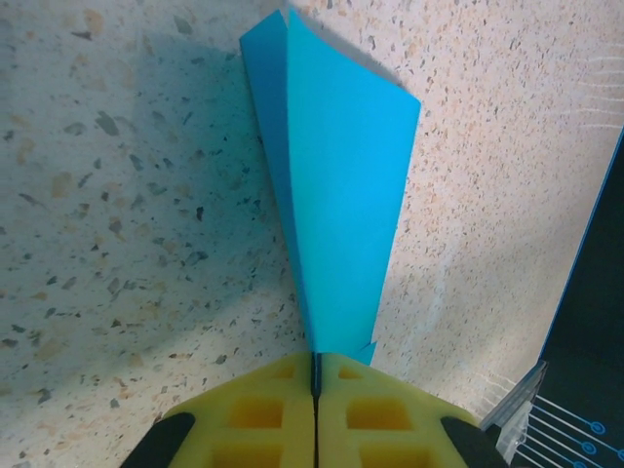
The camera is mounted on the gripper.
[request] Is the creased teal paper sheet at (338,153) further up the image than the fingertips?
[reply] Yes.
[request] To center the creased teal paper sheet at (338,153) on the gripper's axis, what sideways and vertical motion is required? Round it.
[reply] Right: 0.01 metres, up: 0.04 metres.
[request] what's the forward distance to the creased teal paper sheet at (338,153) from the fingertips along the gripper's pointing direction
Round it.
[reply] Approx. 0.05 metres.
